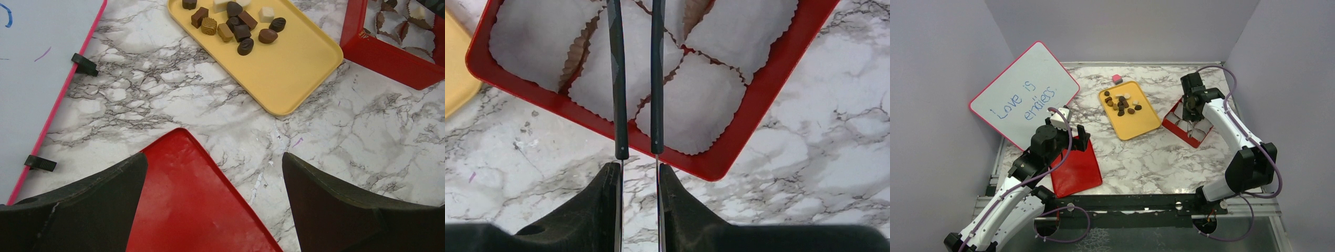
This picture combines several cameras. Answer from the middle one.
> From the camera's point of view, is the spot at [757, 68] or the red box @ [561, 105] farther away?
the spot at [757, 68]
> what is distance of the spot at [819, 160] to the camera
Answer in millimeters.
about 341 millimeters
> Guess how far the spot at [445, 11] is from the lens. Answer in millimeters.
about 207 millimeters
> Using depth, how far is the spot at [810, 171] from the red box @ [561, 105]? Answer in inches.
about 10.7 inches
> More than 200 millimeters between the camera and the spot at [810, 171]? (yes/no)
yes
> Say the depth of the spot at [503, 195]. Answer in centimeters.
about 27.9 centimeters
